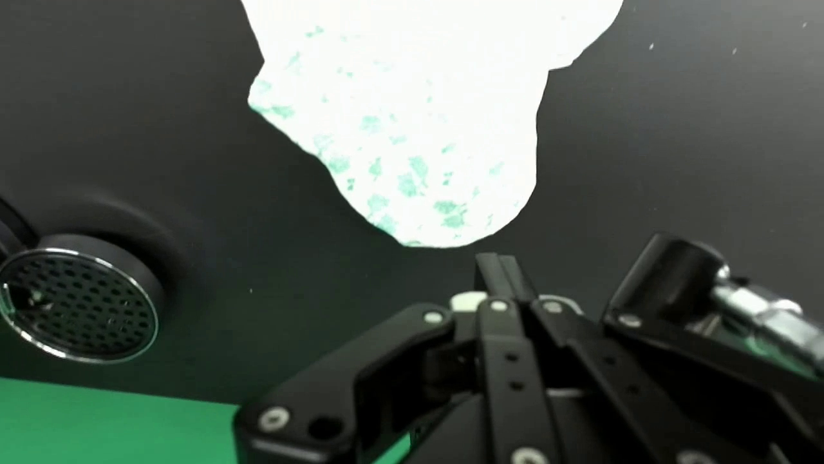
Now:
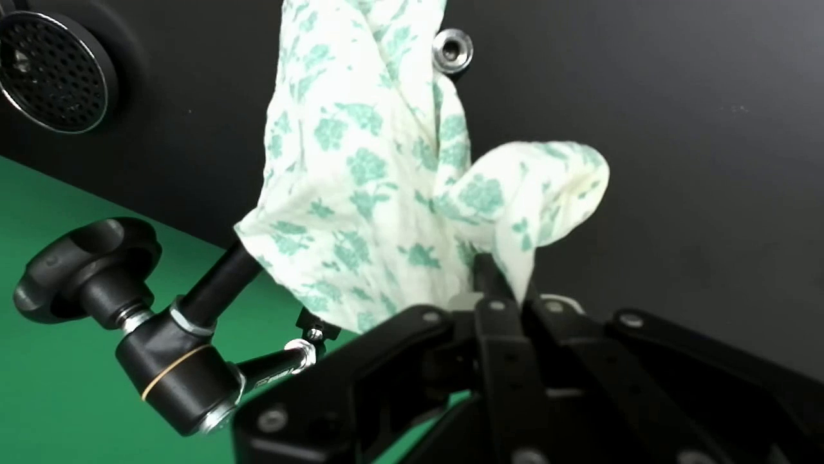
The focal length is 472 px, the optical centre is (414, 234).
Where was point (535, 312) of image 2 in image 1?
on the gripper
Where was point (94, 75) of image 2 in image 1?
[134, 294]
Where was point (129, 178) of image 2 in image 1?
[190, 370]
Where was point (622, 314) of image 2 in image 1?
on the gripper
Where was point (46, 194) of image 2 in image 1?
[100, 413]
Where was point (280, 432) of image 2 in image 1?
on the gripper
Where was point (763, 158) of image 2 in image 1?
out of view
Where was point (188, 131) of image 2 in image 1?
[253, 309]
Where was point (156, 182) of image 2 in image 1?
[223, 366]
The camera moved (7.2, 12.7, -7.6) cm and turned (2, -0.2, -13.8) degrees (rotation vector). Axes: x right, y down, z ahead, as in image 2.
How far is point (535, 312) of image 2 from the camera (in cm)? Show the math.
Same point in image 1: it moves with the camera, so can't triangulate
Depth ≈ 12.7 cm
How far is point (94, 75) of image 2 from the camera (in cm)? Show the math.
Same point in image 1: (134, 294)
Lens distortion: small
Corrected for the turn = (134, 294) rotated by (-2, 0.2, 13.8) degrees = (127, 242)
Shift in y = 242 - 75 = 167 px
Pixels from centre = 242 - 234 = 8 px
Depth = (focal length * move down - pixels from centre * move ahead) / shift = (472 * 12.7 - 8 * (-7.6)) / 167 = (5994.4 - (-60.8)) / 167 = 6055.2 / 167 = 36.3 cm
